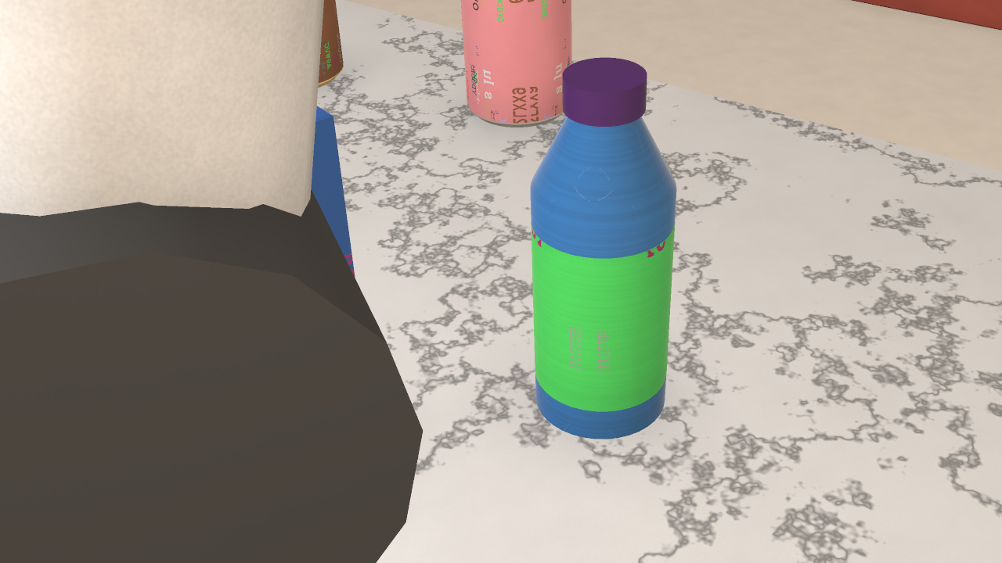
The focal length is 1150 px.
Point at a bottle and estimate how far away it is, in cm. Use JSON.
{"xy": [602, 257], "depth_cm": 41.8}
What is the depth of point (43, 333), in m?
0.168
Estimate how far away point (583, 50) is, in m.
2.754
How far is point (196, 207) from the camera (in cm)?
18.5
